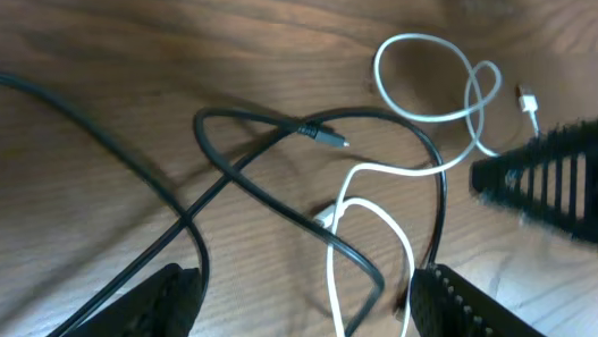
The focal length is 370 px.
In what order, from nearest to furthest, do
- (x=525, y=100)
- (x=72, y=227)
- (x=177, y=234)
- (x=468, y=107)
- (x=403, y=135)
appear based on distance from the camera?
(x=72, y=227) → (x=177, y=234) → (x=403, y=135) → (x=468, y=107) → (x=525, y=100)

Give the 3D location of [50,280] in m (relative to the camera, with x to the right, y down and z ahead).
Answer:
(-0.104, 0.047, 0.157)

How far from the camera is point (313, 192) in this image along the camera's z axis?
226 millimetres

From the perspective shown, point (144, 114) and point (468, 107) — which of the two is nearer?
point (144, 114)

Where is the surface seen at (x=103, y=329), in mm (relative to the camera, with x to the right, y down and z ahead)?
(-33, 27, 64)

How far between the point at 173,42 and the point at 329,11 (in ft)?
0.353

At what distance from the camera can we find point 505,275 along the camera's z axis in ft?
1.060

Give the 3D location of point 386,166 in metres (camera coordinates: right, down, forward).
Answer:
(0.062, -0.002, 0.258)

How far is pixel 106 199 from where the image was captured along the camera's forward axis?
169 mm

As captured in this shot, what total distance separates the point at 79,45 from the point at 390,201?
204 millimetres

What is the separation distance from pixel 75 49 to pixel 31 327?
0.119m

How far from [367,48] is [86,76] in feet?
0.574

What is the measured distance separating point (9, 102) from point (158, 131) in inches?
2.32

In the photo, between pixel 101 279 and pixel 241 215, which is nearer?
pixel 101 279

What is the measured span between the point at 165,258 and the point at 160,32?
0.369 feet

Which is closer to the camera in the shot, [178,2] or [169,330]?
[169,330]

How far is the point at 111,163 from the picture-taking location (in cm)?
17.1

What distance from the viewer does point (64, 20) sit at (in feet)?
0.538

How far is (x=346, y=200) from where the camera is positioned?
0.238m

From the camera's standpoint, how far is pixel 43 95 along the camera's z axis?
0.158m

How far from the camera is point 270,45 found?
0.711 ft

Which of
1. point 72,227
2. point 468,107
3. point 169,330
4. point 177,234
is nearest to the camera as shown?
point 169,330

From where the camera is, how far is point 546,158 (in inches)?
6.46
